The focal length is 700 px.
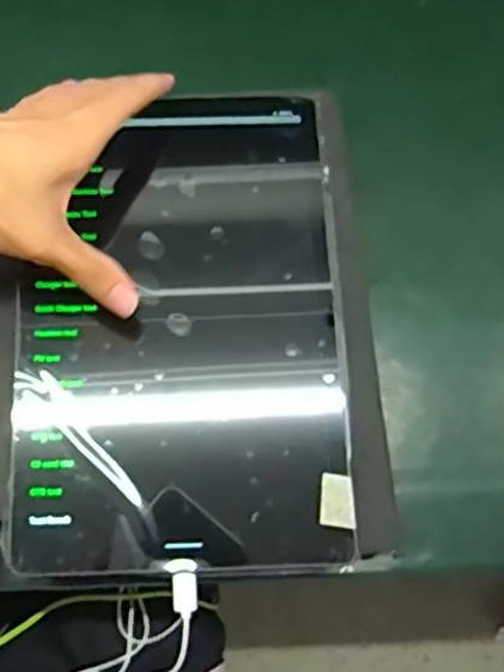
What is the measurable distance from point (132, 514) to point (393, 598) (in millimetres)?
803

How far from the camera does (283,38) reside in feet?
1.456

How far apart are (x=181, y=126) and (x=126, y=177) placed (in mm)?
43

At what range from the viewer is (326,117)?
0.408m

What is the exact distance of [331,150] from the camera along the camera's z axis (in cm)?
40.5

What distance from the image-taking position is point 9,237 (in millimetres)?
294

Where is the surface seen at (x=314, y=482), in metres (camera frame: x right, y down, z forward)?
(0.030, 0.071, 0.350)

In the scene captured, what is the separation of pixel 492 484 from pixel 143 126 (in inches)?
10.84

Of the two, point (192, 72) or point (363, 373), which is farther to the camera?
point (192, 72)

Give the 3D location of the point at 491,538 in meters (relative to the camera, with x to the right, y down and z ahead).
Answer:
(0.126, 0.107, 0.390)

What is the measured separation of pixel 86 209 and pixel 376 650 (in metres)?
0.881

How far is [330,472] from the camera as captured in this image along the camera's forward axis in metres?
0.352

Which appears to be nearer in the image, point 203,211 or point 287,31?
point 203,211

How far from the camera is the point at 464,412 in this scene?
0.411 metres

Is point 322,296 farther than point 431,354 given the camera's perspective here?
No

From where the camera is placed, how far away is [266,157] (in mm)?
396

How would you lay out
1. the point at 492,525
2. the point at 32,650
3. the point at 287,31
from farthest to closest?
the point at 32,650, the point at 287,31, the point at 492,525

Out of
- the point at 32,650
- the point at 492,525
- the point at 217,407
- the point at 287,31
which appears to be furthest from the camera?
the point at 32,650

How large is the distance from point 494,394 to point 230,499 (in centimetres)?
17.0

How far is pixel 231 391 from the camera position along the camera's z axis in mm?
358

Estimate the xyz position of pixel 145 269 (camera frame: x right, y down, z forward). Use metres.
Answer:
(-0.057, -0.035, 0.368)

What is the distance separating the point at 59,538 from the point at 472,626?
2.916ft

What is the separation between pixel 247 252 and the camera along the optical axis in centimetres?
37.9
